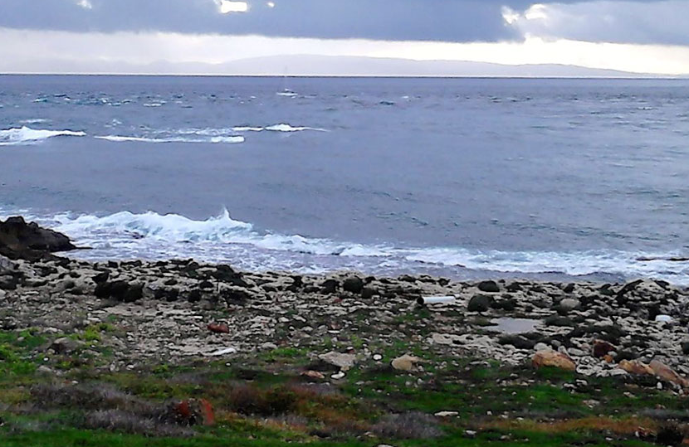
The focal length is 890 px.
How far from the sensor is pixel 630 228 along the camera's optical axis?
34622mm

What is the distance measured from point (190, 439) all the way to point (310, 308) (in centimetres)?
1027

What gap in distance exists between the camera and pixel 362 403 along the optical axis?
12266mm

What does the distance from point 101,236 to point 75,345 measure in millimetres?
17854

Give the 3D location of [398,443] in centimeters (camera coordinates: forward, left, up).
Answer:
(993, -60, -245)

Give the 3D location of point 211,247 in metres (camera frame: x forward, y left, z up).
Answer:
(31.32, 4.63, -0.84)

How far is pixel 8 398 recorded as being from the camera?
36.6 ft

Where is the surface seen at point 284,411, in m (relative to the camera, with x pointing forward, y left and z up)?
(11.56, 0.77, -2.43)

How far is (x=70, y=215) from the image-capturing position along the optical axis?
37231 mm

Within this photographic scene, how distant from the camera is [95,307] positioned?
62.7 ft

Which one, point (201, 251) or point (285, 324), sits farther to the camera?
point (201, 251)

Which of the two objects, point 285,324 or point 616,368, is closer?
point 616,368

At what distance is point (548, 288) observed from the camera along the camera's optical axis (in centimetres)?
2314

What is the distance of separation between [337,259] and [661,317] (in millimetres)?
12042

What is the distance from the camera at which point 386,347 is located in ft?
53.9

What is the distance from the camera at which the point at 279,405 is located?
11.7 metres

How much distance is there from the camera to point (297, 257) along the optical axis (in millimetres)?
29692

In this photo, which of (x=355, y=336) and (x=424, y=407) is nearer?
(x=424, y=407)

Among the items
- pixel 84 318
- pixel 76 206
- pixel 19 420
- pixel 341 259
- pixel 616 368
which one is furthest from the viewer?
pixel 76 206

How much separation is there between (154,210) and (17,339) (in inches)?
910

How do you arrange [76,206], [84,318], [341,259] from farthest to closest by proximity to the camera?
[76,206]
[341,259]
[84,318]

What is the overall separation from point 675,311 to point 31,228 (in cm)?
2032

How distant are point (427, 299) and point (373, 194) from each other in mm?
22308
